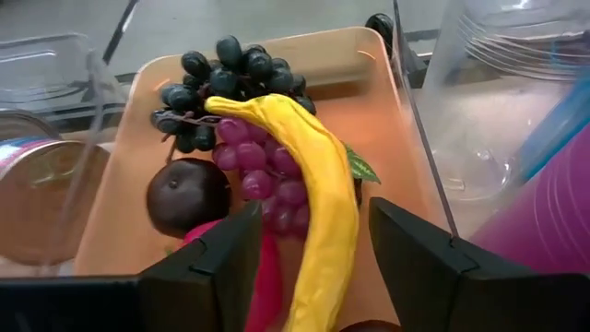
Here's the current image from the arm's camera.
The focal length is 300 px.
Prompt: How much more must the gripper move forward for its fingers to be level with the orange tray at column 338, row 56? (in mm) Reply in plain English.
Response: The forward offset of the orange tray from the gripper's fingertips along the gripper's pointing direction is 158 mm.

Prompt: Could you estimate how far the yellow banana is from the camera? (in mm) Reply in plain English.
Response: The distance between the camera and the yellow banana comes out to 159 mm.

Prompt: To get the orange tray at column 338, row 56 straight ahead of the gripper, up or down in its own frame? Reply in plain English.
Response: In the end effector's frame, the vertical direction toward the orange tray at column 338, row 56 is up.

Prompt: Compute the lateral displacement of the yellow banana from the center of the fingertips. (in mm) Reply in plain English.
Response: The lateral shift required before the jaws line up with the yellow banana is 21 mm left.

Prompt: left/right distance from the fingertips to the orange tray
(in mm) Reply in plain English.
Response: With respect to the gripper tips, the lateral displacement of the orange tray is 25 mm right.

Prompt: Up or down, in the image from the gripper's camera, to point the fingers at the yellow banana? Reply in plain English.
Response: The gripper, to aim squarely at the yellow banana, must move in the image up.

